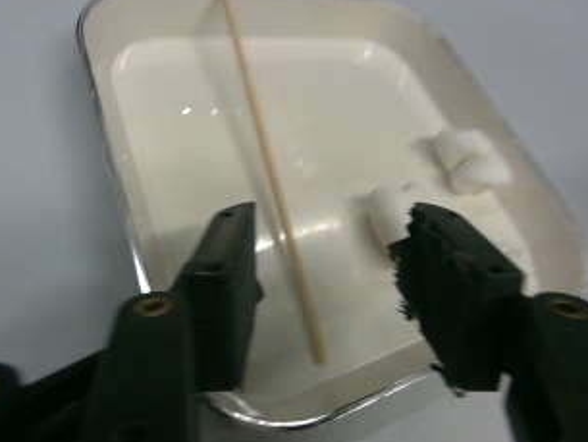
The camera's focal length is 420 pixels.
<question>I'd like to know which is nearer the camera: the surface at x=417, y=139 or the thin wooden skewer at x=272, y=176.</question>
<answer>thin wooden skewer at x=272, y=176</answer>
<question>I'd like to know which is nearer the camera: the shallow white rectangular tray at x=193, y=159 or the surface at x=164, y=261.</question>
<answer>surface at x=164, y=261</answer>
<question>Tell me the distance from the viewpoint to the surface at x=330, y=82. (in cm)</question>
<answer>18.0</answer>
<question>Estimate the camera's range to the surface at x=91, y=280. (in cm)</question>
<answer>11.1</answer>
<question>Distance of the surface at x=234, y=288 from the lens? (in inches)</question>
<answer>2.9</answer>
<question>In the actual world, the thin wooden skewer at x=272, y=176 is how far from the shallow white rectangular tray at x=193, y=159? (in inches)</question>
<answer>1.1</answer>
